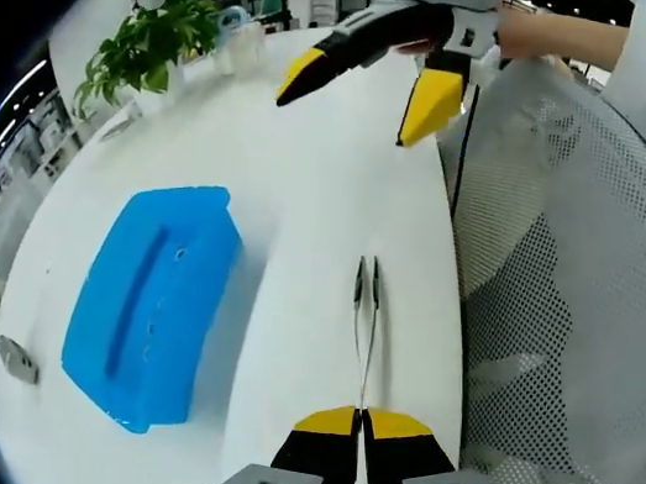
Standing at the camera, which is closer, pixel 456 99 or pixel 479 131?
pixel 456 99

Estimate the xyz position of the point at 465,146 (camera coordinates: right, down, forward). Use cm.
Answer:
(14.9, -11.1, 24.2)

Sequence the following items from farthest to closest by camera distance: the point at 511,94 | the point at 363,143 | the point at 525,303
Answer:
the point at 363,143 > the point at 511,94 > the point at 525,303

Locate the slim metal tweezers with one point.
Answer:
[374,293]

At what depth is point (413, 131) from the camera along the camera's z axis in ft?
0.355

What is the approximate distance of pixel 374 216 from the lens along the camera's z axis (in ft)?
0.702

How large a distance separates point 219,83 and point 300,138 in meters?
0.446

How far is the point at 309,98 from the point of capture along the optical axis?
38.2 centimetres

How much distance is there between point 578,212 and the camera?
0.126 metres

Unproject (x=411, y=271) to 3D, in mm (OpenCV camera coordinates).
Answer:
(64, 20, 180)

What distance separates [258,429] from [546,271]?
23.7 cm

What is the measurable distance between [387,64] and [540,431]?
0.683m

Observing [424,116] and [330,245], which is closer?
[424,116]

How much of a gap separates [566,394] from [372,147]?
0.291m

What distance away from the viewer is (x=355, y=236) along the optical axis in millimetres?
203

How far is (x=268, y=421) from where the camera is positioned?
129mm

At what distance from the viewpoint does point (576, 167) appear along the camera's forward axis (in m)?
0.127

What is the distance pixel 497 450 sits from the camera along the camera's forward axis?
0.099 meters
